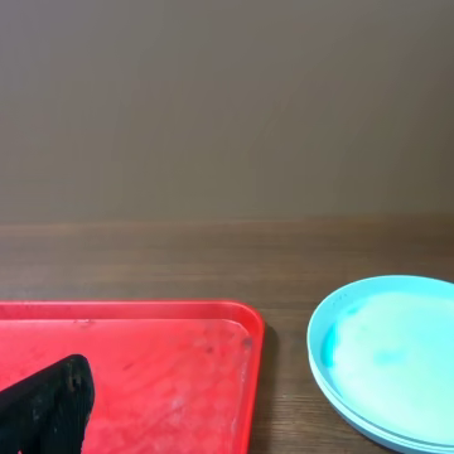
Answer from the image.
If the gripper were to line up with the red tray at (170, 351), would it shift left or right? Left.
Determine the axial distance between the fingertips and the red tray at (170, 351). 21.6 centimeters.
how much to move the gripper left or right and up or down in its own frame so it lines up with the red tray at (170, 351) 10.8 centimeters to the left, then 18.5 centimeters down.
